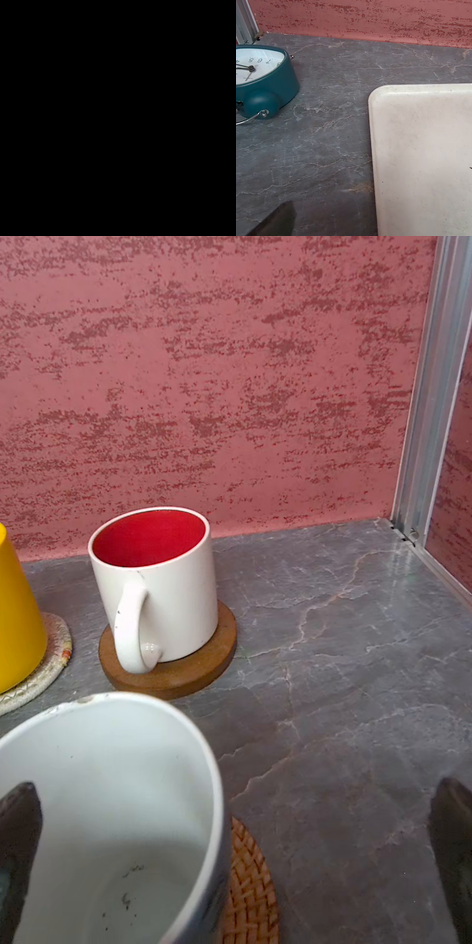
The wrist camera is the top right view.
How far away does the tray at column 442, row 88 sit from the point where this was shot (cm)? 28.1 cm
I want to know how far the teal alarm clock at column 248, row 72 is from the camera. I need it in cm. 25.4 cm
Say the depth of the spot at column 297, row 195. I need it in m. 0.207 m
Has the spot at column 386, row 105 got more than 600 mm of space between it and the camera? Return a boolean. false
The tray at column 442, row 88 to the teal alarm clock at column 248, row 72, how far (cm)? 26.6 cm
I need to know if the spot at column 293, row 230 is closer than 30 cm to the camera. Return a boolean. true
